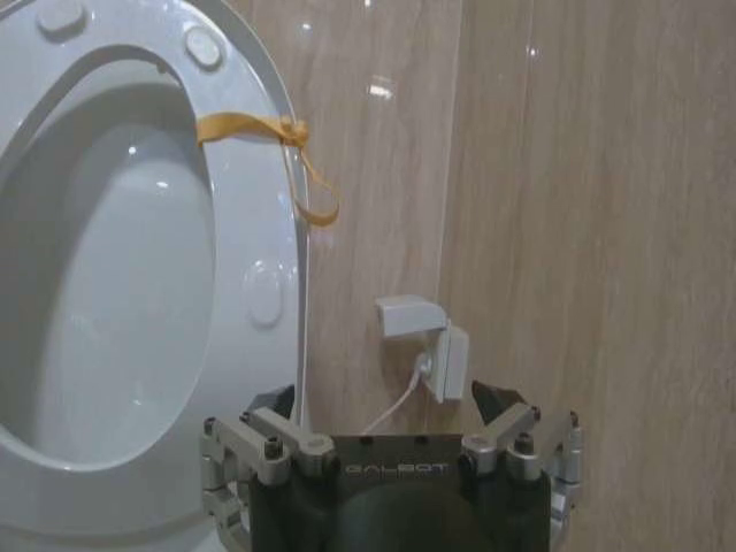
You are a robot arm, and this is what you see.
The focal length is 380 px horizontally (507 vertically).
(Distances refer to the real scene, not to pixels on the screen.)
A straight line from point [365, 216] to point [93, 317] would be 0.46 m long.
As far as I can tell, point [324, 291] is 0.70 m from the camera.
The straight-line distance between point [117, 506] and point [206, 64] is 0.34 m.
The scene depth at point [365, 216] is 0.73 m.
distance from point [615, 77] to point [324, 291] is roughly 0.50 m
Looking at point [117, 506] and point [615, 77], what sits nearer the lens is point [117, 506].
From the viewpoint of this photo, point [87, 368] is 0.39 m away.
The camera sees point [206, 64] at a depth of 0.38 m.
